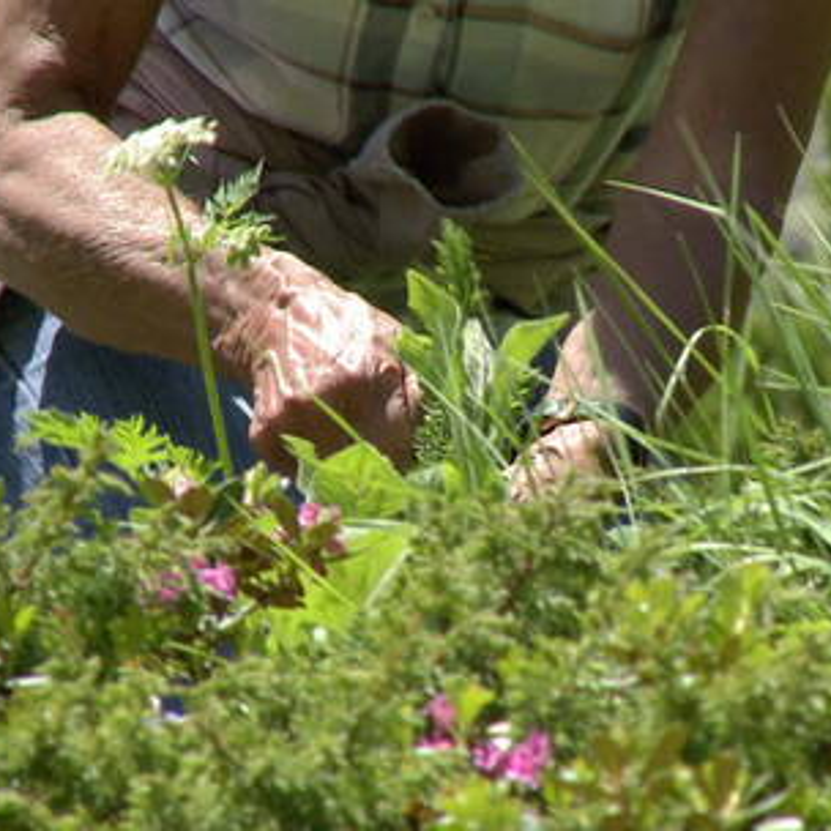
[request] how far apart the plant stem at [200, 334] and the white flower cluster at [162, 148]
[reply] Looks like 0.4ft.
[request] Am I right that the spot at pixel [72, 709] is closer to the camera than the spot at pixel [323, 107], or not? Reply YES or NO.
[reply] YES
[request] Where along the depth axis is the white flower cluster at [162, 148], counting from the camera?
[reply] It's 5.1ft away.
